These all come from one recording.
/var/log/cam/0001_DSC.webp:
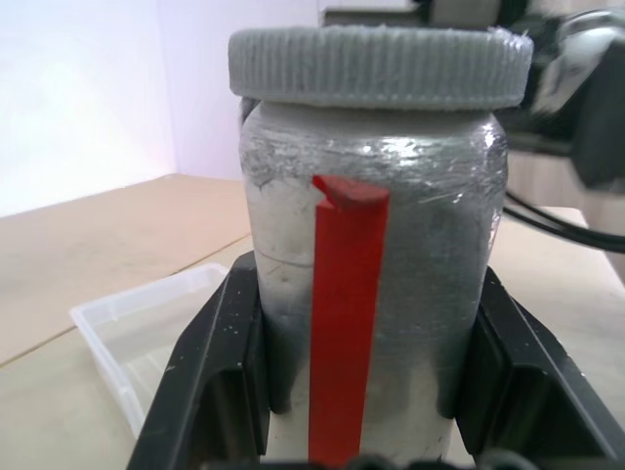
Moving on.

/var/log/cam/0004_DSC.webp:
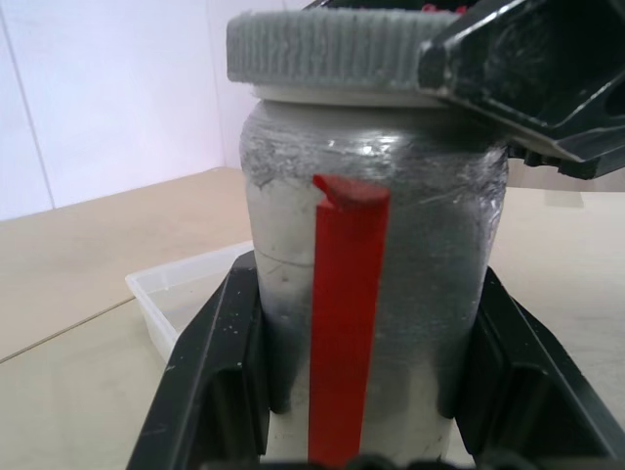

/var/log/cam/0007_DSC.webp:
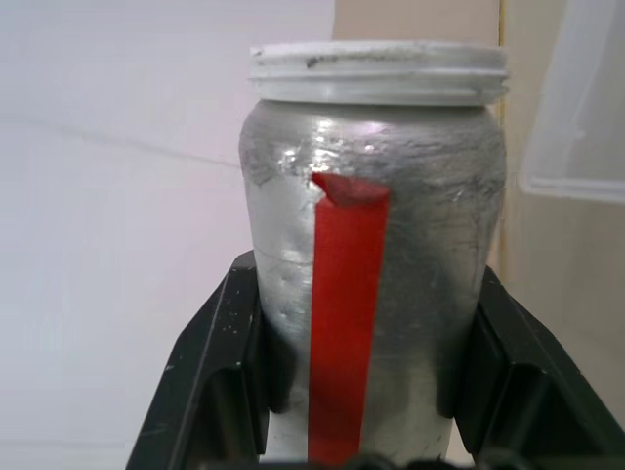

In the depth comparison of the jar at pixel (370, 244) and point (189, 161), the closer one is the jar at pixel (370, 244).
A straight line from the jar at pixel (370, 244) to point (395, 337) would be 1.6 cm long.
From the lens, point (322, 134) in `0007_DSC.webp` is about 5.6 cm away.
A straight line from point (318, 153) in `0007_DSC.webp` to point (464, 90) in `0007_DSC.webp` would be 2.3 cm long.
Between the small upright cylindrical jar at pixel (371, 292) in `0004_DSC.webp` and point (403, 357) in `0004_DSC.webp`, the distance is 1.4 cm.
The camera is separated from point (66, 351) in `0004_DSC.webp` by 24.0 cm.
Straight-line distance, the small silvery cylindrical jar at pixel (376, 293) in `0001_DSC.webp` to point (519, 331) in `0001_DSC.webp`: 2.6 cm.
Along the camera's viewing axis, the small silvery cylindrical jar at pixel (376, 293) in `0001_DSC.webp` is 5.8 cm out.
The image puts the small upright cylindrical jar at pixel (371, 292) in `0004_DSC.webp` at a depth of 5.7 cm.
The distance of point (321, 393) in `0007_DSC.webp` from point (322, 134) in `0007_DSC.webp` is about 4.3 cm.
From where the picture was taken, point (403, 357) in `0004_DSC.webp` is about 6.2 cm away.
